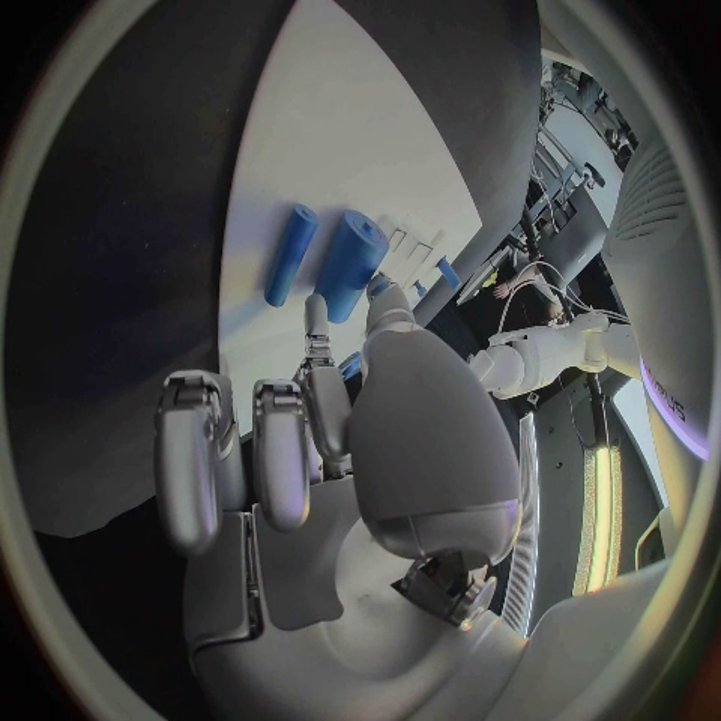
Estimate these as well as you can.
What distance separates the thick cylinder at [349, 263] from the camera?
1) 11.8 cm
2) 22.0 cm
1

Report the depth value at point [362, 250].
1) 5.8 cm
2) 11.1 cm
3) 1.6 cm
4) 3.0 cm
2

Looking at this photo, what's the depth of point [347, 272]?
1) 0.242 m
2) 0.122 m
2

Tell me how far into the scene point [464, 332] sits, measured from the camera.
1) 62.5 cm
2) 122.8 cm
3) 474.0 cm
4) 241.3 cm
4

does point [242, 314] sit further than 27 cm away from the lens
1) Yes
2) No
2

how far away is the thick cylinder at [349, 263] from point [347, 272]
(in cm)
0.5 cm

